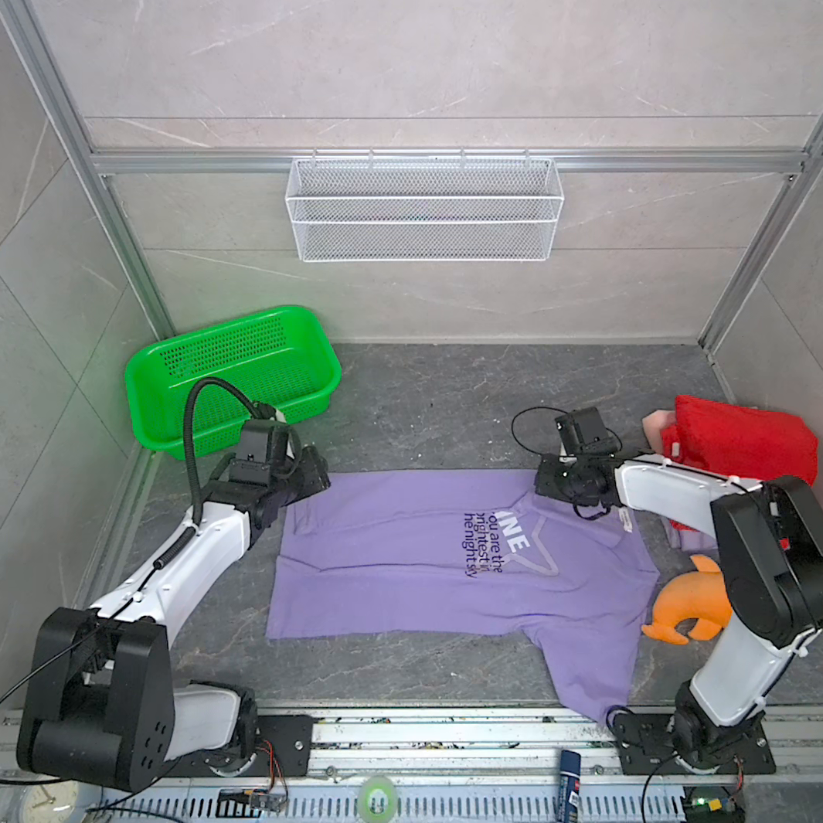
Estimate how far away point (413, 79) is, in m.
0.85
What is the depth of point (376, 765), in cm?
74.2
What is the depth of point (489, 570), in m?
0.90
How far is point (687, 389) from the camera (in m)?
1.16
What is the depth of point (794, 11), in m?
0.78
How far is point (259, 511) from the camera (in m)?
0.63
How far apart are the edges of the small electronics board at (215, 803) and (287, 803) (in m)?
0.11
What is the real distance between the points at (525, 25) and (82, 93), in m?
0.67
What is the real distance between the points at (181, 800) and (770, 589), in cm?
73.5
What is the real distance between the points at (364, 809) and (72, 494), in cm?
64.9
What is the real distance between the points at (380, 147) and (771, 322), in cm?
79.0
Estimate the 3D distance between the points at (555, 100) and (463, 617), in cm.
81.0
